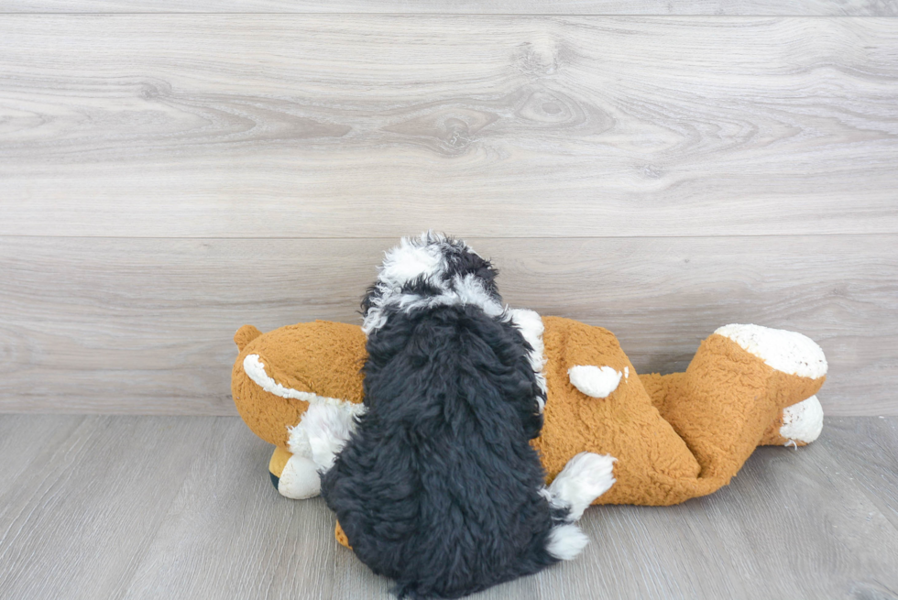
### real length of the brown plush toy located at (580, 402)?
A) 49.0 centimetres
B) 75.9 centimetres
A

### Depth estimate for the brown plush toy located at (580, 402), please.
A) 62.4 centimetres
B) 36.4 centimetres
A

